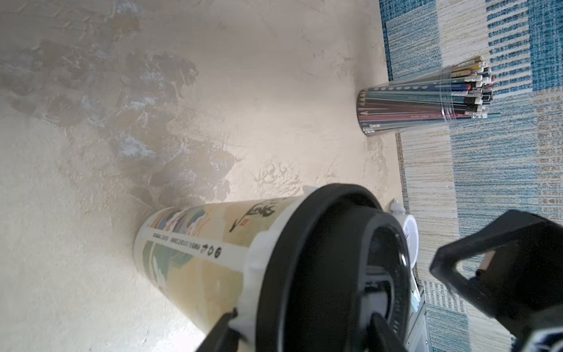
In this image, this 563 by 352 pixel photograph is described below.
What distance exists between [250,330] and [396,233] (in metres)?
0.065

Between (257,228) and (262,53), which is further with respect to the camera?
(262,53)

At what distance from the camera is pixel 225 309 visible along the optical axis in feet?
0.326

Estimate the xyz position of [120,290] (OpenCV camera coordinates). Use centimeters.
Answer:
(-12.3, 8.3, 21.3)

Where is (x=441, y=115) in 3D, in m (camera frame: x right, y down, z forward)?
(0.251, -0.089, 0.392)

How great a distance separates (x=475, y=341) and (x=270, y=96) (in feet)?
2.497

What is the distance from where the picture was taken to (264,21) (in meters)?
0.335

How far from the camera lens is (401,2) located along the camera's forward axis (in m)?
0.587

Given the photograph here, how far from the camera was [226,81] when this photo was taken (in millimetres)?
294

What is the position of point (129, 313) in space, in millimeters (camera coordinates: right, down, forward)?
(-118, 101, 216)

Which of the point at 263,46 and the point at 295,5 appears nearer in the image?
the point at 263,46

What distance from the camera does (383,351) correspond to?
0.074 metres

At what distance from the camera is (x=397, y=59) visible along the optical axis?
2.027 feet

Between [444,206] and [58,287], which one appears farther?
[444,206]

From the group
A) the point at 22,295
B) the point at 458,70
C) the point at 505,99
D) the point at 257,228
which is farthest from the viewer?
the point at 505,99

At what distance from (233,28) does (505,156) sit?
1.861ft

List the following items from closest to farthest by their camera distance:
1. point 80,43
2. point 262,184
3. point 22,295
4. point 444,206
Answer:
point 22,295, point 80,43, point 262,184, point 444,206

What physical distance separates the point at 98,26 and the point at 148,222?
0.474ft

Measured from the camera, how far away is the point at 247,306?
8.8 centimetres

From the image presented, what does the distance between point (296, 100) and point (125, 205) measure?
0.796ft

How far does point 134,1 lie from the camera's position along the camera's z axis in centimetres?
23.3

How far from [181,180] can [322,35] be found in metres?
0.318

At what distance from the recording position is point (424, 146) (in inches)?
24.17
